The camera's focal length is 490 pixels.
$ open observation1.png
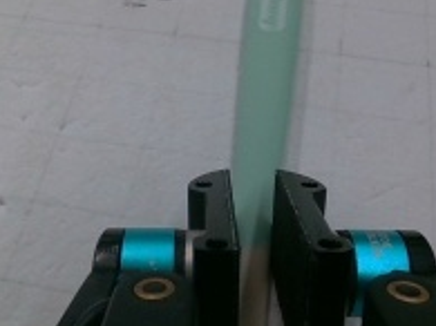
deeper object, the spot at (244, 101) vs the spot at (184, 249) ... the spot at (244, 101)
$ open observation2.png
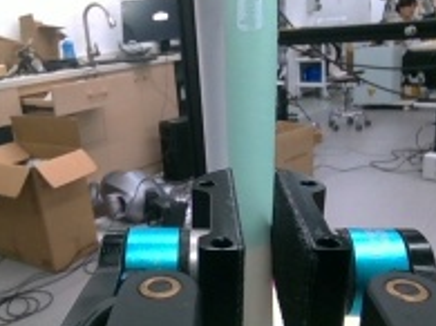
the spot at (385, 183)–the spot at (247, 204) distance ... 3057 mm
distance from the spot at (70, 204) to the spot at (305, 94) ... 3682 mm
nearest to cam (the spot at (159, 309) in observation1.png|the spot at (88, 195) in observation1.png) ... the spot at (159, 309) in observation1.png
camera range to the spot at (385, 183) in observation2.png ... 2986 mm
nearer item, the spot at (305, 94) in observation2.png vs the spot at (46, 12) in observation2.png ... the spot at (46, 12) in observation2.png
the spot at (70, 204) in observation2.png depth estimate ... 2209 mm
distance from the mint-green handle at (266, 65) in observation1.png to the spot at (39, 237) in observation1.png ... 73 mm
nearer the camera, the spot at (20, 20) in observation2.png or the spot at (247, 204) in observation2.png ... the spot at (247, 204) in observation2.png
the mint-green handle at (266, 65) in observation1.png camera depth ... 132 mm
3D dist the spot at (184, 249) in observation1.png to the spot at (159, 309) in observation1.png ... 16 mm
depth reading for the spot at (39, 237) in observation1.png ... 114 mm
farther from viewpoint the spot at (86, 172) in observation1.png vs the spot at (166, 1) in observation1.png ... the spot at (166, 1) in observation1.png
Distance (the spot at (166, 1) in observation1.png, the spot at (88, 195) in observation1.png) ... 69 mm
